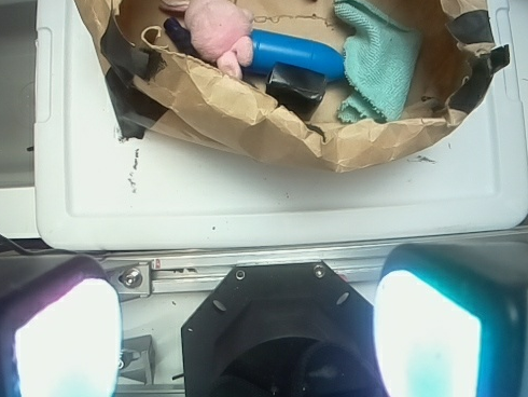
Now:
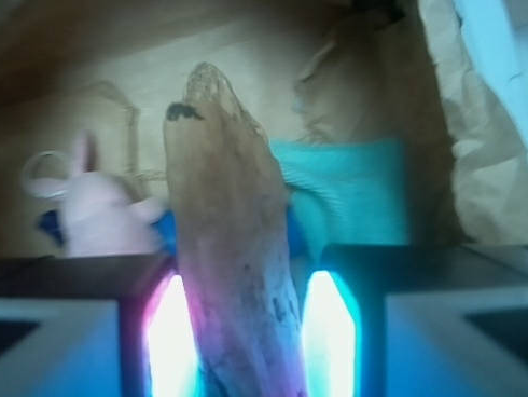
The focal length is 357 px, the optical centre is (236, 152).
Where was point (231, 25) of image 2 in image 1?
out of view
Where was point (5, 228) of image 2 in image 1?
[140, 28]
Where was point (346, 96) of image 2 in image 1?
out of view
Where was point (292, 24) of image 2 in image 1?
out of view
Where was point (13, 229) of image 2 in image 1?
[145, 29]
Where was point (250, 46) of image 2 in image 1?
out of view
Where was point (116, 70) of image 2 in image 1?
out of view
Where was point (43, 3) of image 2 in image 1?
out of view
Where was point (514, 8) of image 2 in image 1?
out of view
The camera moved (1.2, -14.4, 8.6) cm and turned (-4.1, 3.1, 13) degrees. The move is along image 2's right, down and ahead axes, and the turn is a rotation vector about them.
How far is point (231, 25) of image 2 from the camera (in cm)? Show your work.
Match in image 1: out of view, so can't triangulate
Depth ~ 20.0 cm
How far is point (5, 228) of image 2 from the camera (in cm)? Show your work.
Match in image 1: (140, 28)
Lens distortion: too large to triangulate
Depth ~ 19.5 cm
